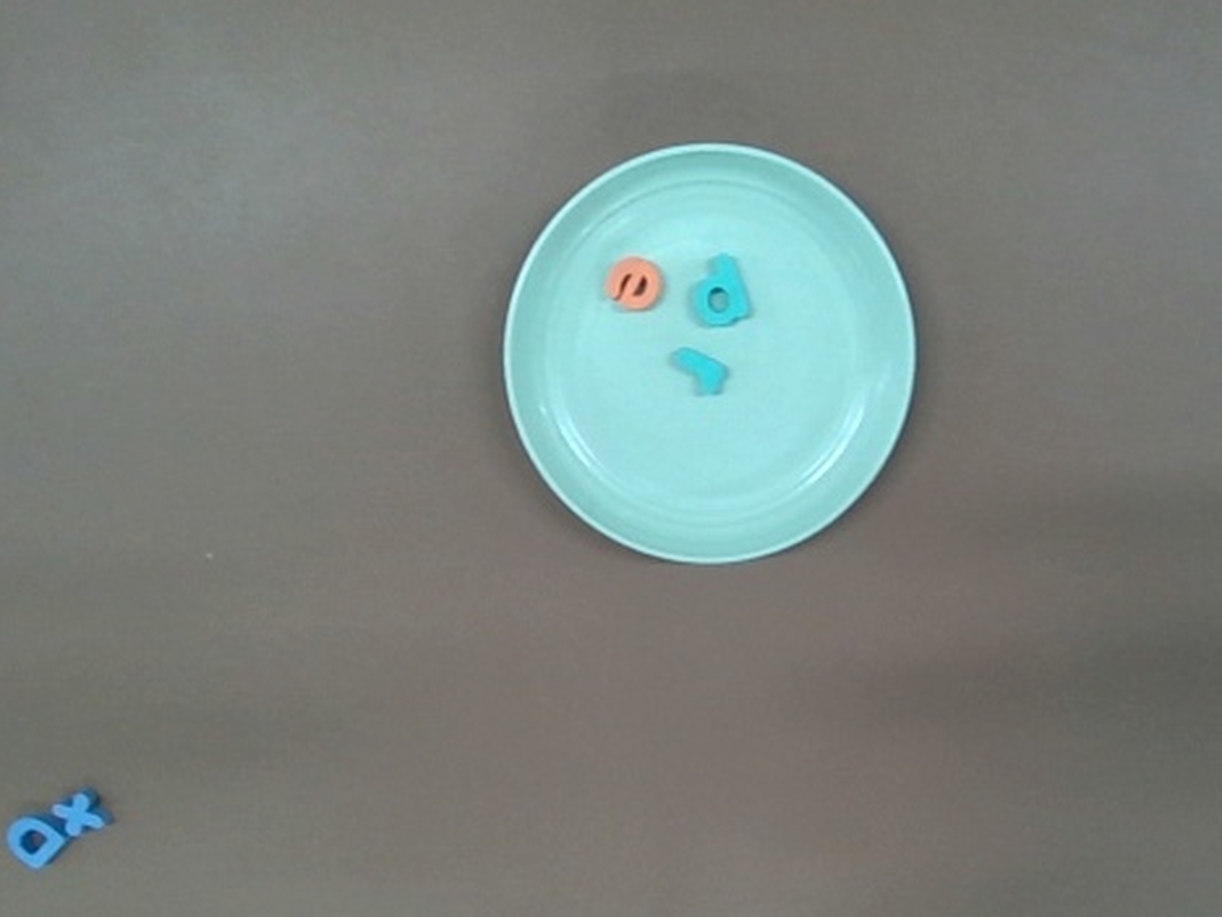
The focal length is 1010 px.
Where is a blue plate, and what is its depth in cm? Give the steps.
Position in the image: (682, 466)
Edge pixels: (617, 539), (802, 167)
Size in pixels = √((802 − 617)² + (539 − 167)²) = 415 px
Physical size ≈ 19.8 cm
Depth = focal length × physical size / size in pixels = 1010 × 19.8 / 415 = 48.2 cm
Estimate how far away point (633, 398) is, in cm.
51.4
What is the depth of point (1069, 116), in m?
0.476
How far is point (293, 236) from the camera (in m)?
0.499
